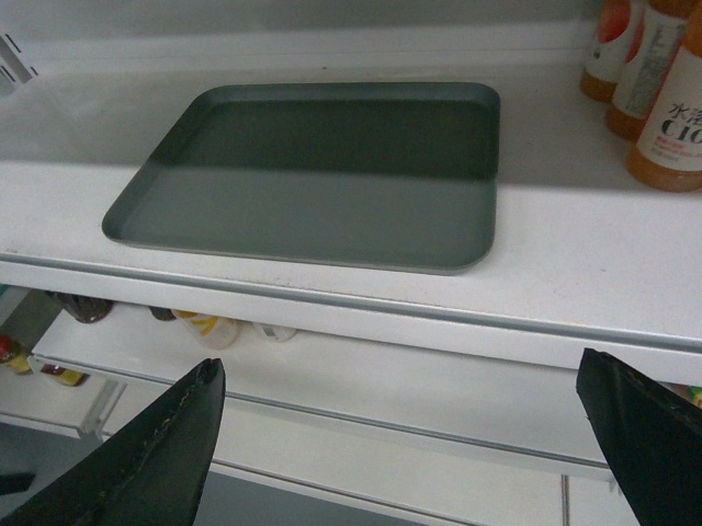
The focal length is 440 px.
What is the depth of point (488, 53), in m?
0.499
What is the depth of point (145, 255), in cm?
38.4
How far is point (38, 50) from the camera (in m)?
0.648
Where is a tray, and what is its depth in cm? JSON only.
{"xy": [293, 199], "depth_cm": 39.8}
